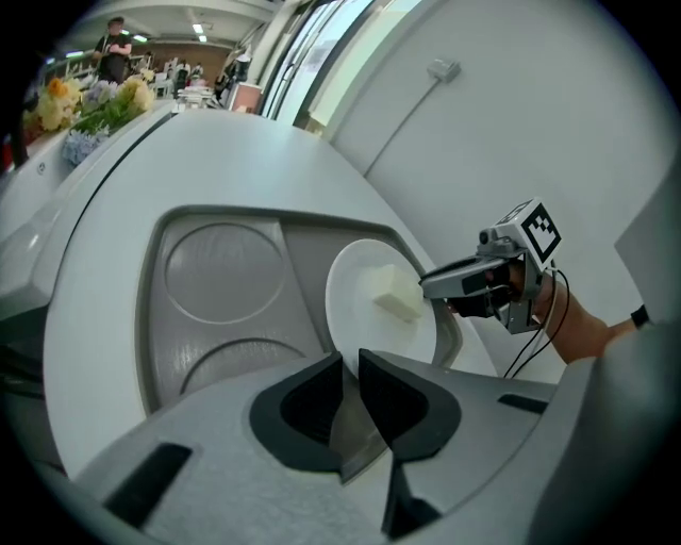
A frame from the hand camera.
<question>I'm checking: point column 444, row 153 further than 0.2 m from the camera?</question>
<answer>yes</answer>
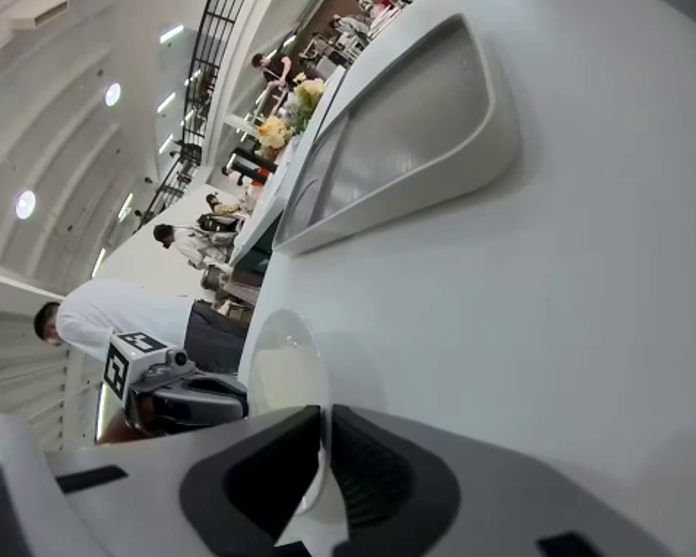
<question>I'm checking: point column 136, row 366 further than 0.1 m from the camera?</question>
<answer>yes</answer>
